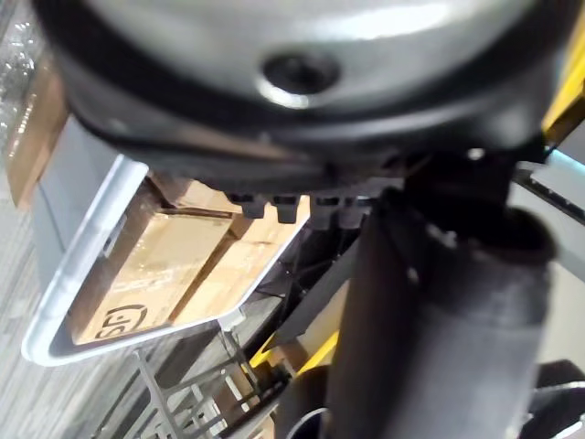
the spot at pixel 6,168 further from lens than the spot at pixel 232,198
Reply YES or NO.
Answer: YES
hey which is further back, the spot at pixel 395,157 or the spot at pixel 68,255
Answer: The spot at pixel 68,255
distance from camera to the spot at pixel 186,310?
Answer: 505 millimetres
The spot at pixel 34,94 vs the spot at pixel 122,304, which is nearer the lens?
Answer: The spot at pixel 122,304
